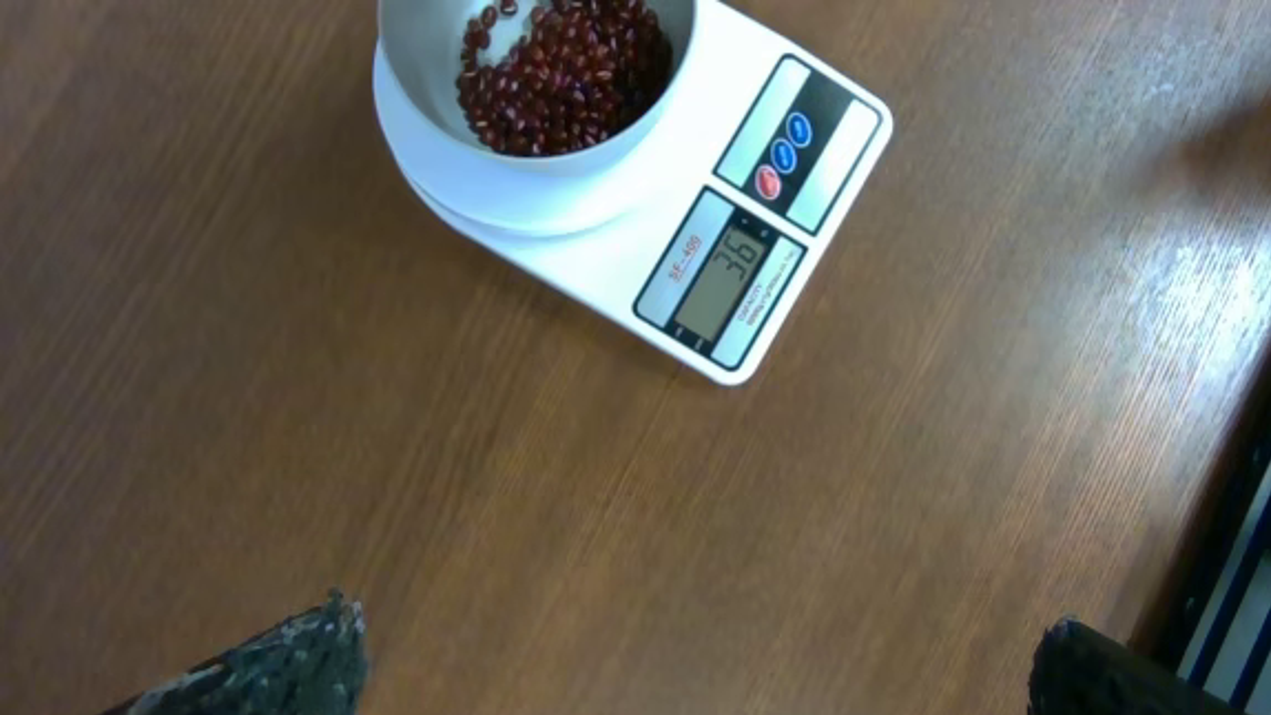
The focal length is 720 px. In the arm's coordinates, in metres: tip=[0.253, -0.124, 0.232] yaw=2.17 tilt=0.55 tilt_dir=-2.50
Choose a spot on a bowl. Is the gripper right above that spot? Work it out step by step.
Bowl: at (415, 47)
Going straight down, the gripper lands at: (722, 518)
Offset right in the image ≈ -0.124 m
Offset up in the image ≈ 0.191 m
Image right, in the arm's axes = (cos(yaw), sin(yaw)) = (cos(2.17), sin(2.17)) = (-0.564, 0.826)
Image up, in the arm's axes = (-sin(yaw), cos(yaw)) = (-0.826, -0.564)
Move = offset right × image right + offset up × image up = -0.124 × (-0.564, 0.826) + 0.191 × (-0.826, -0.564) = (-0.088, -0.210) m
Target = tip + move = (0.253, -0.124) + (-0.088, -0.210) = (0.165, -0.334) m
Length of the move = √((-0.088)² + (-0.210)²) = 0.228 m
Lined up (within 0.02 m)? 0.228 ≥ 0.02, so no
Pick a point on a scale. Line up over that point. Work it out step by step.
Scale: at (676, 240)
Going straight down, the gripper lands at: (722, 518)
Offset right in the image ≈ -0.021 m
Offset up in the image ≈ 0.126 m
Image right, in the arm's axes = (cos(yaw), sin(yaw)) = (cos(2.17), sin(2.17)) = (-0.564, 0.826)
Image up, in the arm's axes = (-sin(yaw), cos(yaw)) = (-0.826, -0.564)
Move = offset right × image right + offset up × image up = -0.021 × (-0.564, 0.826) + 0.126 × (-0.826, -0.564) = (-0.092, -0.088) m
Target = tip + move = (0.253, -0.124) + (-0.092, -0.088) = (0.161, -0.212) m
Length of the move = √((-0.092)² + (-0.088)²) = 0.127 m
Lined up before the move (within 0.02 m)? 0.127 ≥ 0.02, so no
